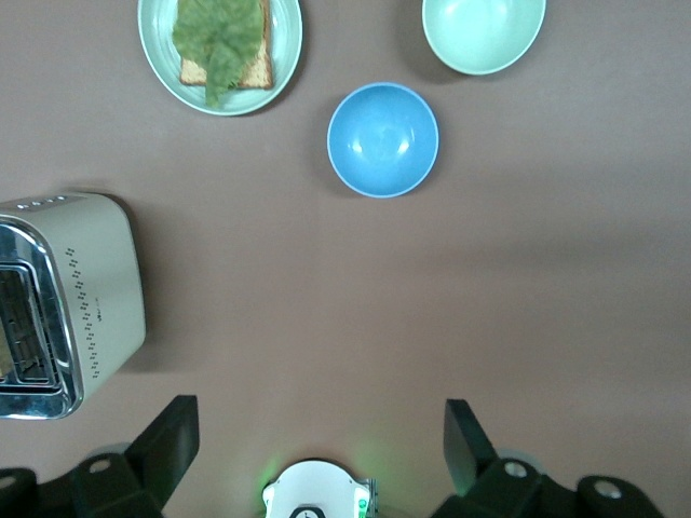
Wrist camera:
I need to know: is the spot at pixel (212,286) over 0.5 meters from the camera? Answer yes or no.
Yes

